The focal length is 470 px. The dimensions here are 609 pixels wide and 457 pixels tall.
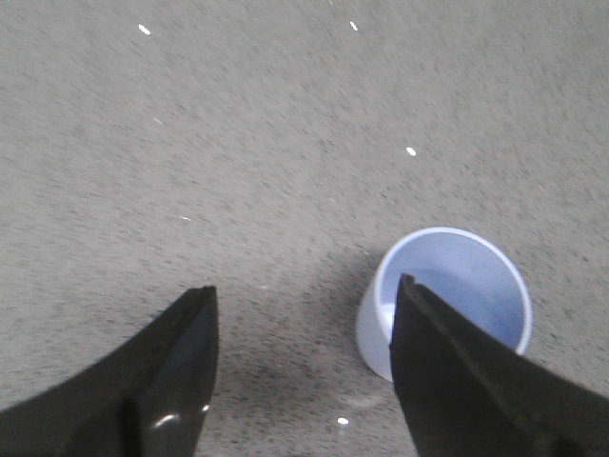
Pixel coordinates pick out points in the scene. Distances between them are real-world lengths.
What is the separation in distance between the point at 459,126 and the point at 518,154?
56 millimetres

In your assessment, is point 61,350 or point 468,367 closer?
point 468,367

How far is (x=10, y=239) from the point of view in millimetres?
333

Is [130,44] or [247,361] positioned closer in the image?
[247,361]

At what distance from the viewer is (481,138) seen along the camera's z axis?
414 mm

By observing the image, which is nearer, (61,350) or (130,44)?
(61,350)

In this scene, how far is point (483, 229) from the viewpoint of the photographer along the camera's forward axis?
0.37m

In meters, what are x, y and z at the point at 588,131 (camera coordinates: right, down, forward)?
(0.258, -0.069, 0.429)

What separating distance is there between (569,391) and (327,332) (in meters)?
0.26

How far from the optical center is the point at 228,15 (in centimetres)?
45.5

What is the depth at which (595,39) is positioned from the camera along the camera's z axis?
1.602ft

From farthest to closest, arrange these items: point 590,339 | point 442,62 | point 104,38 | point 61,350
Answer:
point 442,62
point 104,38
point 590,339
point 61,350

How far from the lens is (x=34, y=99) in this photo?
388mm

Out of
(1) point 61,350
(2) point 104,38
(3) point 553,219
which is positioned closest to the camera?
(1) point 61,350

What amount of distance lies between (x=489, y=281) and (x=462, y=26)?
1.050 ft

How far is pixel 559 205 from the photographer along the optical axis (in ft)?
1.28

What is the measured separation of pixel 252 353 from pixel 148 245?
0.357 feet

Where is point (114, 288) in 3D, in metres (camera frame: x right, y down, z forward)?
(-0.132, 0.056, 0.324)

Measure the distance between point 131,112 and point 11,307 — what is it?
0.568ft

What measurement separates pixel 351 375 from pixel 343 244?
94 mm

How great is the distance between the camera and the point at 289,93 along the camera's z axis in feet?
1.37

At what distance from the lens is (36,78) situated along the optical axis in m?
0.40

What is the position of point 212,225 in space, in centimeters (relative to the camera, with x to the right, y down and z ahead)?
(-7.0, 1.3, 35.3)
